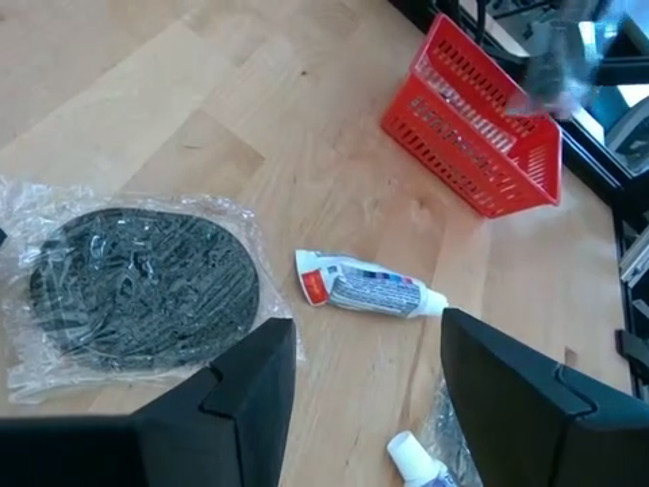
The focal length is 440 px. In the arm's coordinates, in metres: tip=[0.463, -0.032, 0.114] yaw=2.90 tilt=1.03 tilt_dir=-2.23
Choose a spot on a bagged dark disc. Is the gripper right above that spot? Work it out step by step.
Bagged dark disc: pixel (146, 276)
Going straight down, the gripper lands at: (205, 406)
Offset right in the picture ≈ -0.037 m
Offset up in the picture ≈ 0.050 m
Picture right, in the arm's axes = (cos(yaw), sin(yaw)) = (cos(2.90), sin(2.90)) = (-0.971, 0.239)
Picture up, in the arm's axes = (-sin(yaw), cos(yaw)) = (-0.239, -0.971)
Move = offset right × picture right + offset up × picture up = -0.037 × (-0.971, 0.239) + 0.050 × (-0.239, -0.971) = (0.024, -0.057) m
Target = tip + move = (0.463, -0.032) + (0.024, -0.057) = (0.487, -0.089) m
Distance to move = √(0.024² + (-0.057)²) = 0.062 m
Lined up (within 0.02 m)? 0.062 ≥ 0.02, so no
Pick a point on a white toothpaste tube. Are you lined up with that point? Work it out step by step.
White toothpaste tube: pixel (344, 282)
Going straight down, the gripper lands at: (205, 406)
Offset right in the picture ≈ 0.062 m
Offset up in the picture ≈ 0.070 m
Picture right, in the arm's axes = (cos(yaw), sin(yaw)) = (cos(2.90), sin(2.90)) = (-0.971, 0.239)
Picture up, in the arm's axes = (-sin(yaw), cos(yaw)) = (-0.239, -0.971)
Move = offset right × picture right + offset up × picture up = 0.062 × (-0.971, 0.239) + 0.070 × (-0.239, -0.971) = (-0.077, -0.053) m
Target = tip + move = (0.463, -0.032) + (-0.077, -0.053) = (0.386, -0.085) m
Distance to move = √((-0.077)² + (-0.053)²) = 0.093 m
Lined up (within 0.02 m)? 0.093 ≥ 0.02, so no
